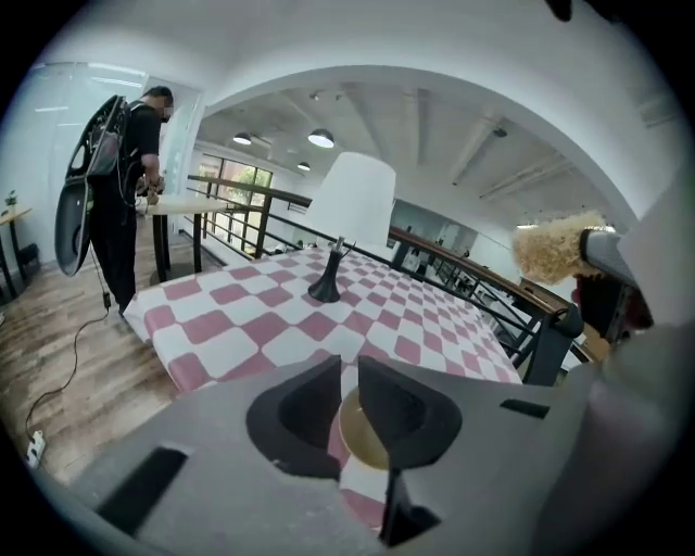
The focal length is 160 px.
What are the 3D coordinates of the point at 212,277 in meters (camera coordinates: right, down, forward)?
(-0.353, 0.007, 0.360)

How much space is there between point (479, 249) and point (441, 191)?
2711mm

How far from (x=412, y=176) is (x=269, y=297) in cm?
692.3

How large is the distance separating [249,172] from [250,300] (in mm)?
7569

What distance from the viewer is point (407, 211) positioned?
6152 mm

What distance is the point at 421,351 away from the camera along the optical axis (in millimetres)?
375

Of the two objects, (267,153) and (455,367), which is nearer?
(455,367)

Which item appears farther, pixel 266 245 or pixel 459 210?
pixel 266 245

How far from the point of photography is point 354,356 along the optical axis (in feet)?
1.00

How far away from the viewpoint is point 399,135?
379.1 cm

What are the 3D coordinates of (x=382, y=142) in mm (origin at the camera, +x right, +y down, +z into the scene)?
(1208, -4419, 4539)

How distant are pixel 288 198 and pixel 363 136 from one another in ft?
16.18

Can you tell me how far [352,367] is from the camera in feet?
0.91

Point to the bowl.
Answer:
(361, 434)

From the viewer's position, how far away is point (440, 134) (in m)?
3.06

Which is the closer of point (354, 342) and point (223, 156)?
point (354, 342)

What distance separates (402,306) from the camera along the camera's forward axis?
22.54 inches

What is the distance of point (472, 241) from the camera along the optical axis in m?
5.51
